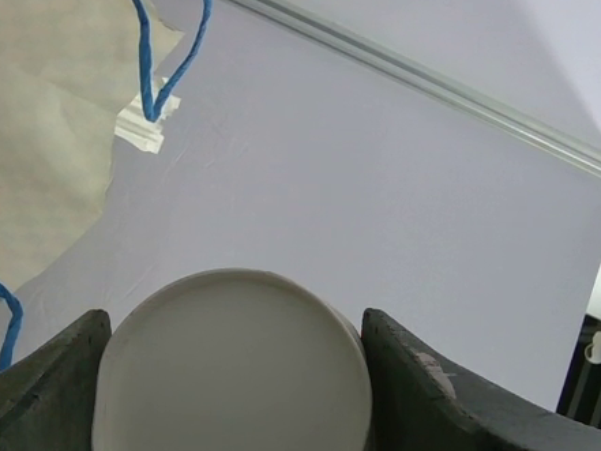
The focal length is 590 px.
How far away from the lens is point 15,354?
784 millimetres

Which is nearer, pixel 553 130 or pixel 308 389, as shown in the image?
pixel 308 389

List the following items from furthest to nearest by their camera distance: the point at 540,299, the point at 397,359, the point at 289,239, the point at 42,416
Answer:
the point at 540,299, the point at 289,239, the point at 397,359, the point at 42,416

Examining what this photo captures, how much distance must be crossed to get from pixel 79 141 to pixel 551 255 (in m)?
0.852

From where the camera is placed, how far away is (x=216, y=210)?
0.883 m

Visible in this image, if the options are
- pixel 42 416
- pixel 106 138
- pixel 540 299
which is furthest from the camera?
pixel 540 299

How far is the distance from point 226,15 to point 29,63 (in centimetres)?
67.6

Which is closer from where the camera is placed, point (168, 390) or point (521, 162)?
point (168, 390)

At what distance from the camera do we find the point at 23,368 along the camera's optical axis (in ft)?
0.323

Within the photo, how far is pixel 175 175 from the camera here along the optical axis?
0.878m

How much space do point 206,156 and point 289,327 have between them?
78.7 centimetres

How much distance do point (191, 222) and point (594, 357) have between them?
2147 mm

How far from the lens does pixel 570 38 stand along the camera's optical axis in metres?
0.795

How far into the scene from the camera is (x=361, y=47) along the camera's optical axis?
0.949 meters

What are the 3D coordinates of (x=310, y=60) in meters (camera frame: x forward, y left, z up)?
(0.953, -0.012, 0.261)

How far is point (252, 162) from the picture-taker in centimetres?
90.7

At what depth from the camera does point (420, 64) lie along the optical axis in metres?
0.956

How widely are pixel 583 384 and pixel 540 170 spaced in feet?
6.119

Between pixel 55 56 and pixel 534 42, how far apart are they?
694 mm

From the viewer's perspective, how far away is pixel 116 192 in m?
0.855

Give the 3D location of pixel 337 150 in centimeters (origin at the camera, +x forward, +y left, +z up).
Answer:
(93.9, -5.4, 11.6)

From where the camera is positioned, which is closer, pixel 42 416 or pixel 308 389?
pixel 42 416

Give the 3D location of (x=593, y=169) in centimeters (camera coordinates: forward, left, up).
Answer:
(101.4, -47.5, 9.0)
